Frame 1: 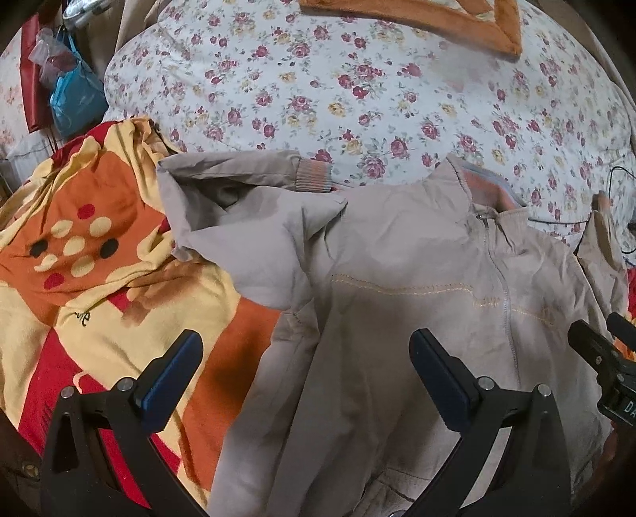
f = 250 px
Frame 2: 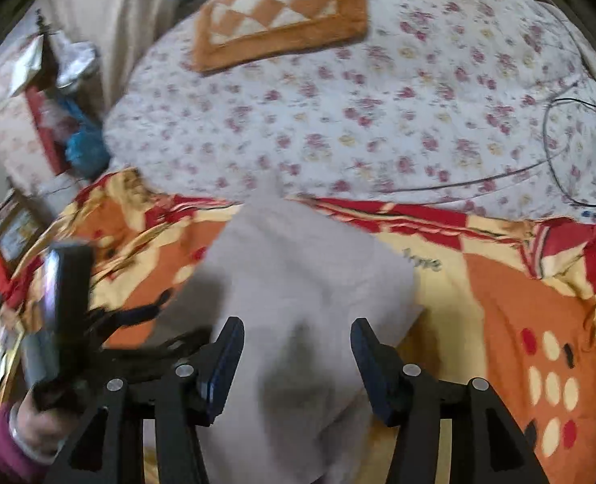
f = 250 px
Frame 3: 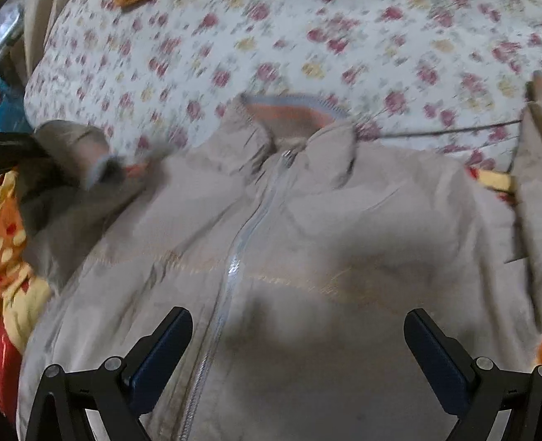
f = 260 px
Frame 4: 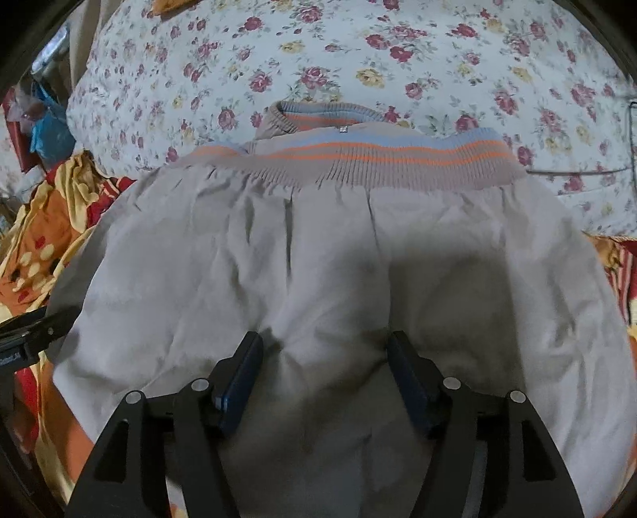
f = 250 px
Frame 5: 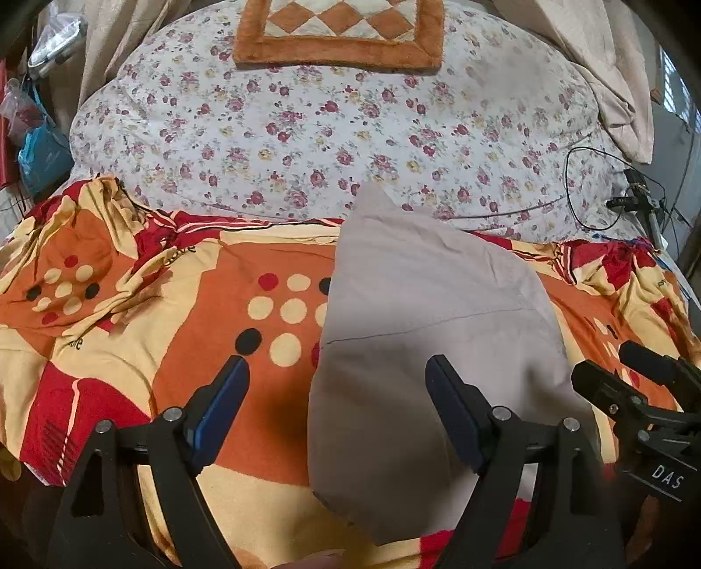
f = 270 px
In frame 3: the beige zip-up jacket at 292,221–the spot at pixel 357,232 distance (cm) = 6
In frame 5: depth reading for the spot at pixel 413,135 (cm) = 42
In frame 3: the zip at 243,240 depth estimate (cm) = 20
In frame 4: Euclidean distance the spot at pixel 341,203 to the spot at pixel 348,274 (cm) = 5
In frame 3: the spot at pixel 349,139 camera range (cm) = 23
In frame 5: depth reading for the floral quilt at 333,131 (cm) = 41
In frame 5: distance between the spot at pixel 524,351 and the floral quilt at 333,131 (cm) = 43
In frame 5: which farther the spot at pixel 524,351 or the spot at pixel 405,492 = spot at pixel 524,351
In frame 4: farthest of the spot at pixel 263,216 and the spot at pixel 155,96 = spot at pixel 155,96
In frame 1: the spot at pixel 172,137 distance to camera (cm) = 36
